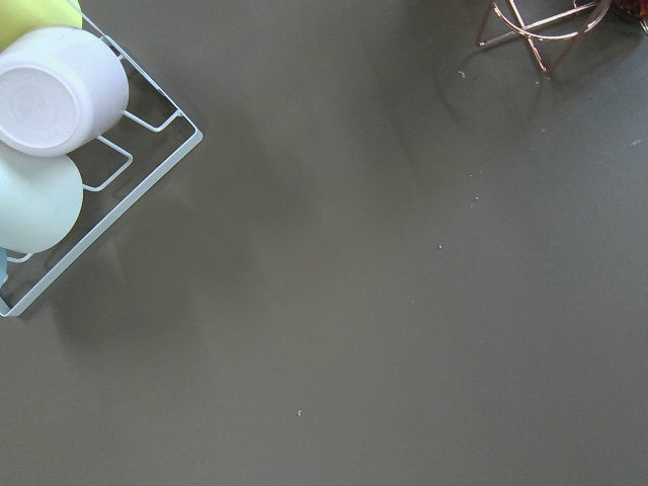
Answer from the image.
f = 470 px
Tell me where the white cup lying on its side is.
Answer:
In the white wire rack
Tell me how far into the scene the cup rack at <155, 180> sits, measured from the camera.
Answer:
roughly 403 mm
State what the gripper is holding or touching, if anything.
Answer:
No gripper is visible in the photo, and nothing is seen being held or touched by one.
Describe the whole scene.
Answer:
A mostly empty dark grey surface is seen from above, with a few small specks on it. At the top left, a white wire rack holds a white cup and other pale, rounded items, with something yellow-green behind them. At the top right are the legs and ring of a copper-coloured wire stand, with part of a red object at the edge.
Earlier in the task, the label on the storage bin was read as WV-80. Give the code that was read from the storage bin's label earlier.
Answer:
The storage bin's label read WV-80.
